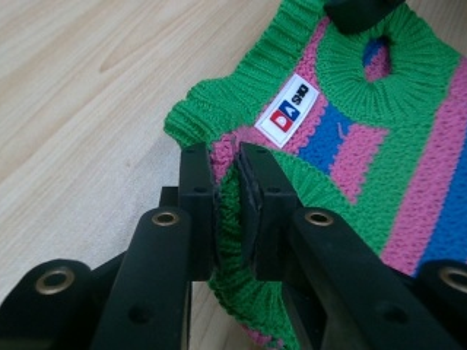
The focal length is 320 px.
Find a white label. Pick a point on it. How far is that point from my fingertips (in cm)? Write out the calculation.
Where the fingertips would meet: at (228, 180), depth: about 11.2 cm
White label: at (282, 118), depth: about 13.6 cm
Forward = object depth - fingertip depth = 13.6 - 11.2 = 2.4 cm
Right of the fingertips: about 2.5 cm
Down from the fingertips: about -2.6 cm
Total distance = sqrt(forward^2 + right^2 + down^2) = sqrt(2.4^2 + 2.5^2 + (-2.6)^2) = 4.3 cm
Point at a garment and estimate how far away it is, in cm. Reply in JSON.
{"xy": [391, 158], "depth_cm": 12.7}
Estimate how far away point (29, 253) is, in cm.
12.7
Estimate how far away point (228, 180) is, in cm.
10.3
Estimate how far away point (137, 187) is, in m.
0.14
